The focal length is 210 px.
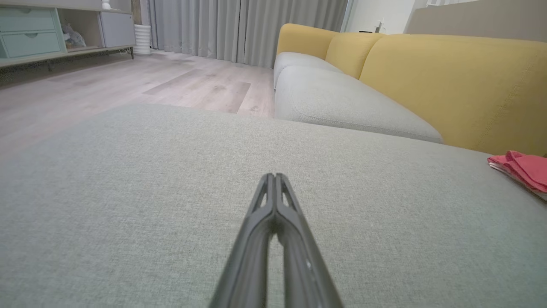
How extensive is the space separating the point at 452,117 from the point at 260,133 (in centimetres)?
76.6

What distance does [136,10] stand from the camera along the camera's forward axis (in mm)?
2502

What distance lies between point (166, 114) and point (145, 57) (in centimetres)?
292.0

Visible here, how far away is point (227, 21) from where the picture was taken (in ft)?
10.15

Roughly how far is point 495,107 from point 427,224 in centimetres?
66.4

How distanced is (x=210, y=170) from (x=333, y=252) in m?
0.17

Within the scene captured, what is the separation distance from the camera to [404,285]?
6.86 inches

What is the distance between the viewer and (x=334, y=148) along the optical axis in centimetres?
35.0

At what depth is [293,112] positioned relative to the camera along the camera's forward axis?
69.9 cm

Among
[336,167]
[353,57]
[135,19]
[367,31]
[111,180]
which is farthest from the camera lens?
[135,19]

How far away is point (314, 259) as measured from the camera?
6.1 cm

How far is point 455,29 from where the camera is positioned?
110.3cm

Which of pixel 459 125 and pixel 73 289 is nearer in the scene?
pixel 73 289

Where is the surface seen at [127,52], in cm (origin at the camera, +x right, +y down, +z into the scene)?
(-187.1, -141.7, 260.1)

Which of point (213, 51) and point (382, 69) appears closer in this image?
point (382, 69)

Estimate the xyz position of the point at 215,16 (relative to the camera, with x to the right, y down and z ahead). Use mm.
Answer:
(-866, -2179, 3060)

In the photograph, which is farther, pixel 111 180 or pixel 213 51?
pixel 213 51

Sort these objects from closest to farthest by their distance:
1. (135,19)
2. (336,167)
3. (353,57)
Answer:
1. (336,167)
2. (353,57)
3. (135,19)

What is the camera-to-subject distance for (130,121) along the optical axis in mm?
349

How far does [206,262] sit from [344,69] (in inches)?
79.74

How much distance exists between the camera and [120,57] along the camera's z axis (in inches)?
94.78

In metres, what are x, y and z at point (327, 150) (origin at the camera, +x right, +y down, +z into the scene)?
(0.087, -0.020, 0.337)

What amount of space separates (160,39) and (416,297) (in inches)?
161.66
